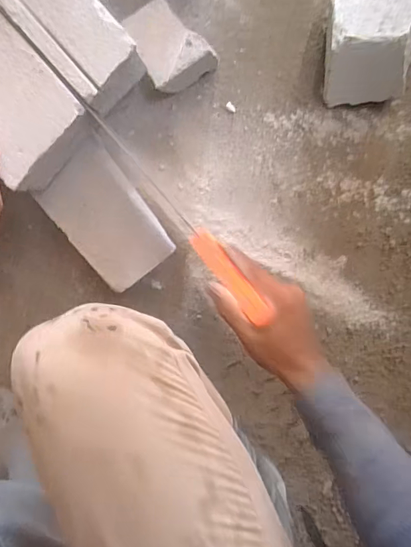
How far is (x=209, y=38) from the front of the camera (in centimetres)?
59.0

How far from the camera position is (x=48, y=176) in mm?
529

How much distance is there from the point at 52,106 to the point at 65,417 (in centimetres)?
30.4

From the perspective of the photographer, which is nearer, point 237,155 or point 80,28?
point 80,28

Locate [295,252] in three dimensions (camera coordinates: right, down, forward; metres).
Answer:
(0.134, -0.031, 0.628)

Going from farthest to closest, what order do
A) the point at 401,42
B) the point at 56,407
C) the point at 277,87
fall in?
the point at 277,87 > the point at 401,42 > the point at 56,407

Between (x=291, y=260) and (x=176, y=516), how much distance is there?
1.311 ft

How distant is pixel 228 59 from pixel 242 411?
1.713ft

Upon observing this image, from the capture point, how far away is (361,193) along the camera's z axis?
61.9cm

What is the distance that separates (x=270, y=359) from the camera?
43.2 centimetres

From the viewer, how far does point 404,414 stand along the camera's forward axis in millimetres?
655

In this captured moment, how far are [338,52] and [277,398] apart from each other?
0.500 m

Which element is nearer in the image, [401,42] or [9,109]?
[9,109]

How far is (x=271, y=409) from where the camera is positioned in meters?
0.667

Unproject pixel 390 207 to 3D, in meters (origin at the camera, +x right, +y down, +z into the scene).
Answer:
(0.276, -0.099, 0.624)

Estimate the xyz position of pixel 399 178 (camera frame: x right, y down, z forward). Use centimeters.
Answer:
(28.8, -14.2, 62.0)

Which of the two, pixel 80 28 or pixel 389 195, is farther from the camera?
pixel 389 195

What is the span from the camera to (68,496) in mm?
326

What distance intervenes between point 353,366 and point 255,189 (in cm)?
30.8

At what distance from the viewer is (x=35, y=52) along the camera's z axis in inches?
16.63

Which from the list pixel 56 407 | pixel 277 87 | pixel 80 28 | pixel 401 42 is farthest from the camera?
pixel 277 87

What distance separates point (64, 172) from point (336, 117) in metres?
0.387

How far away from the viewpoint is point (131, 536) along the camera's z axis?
0.313 m
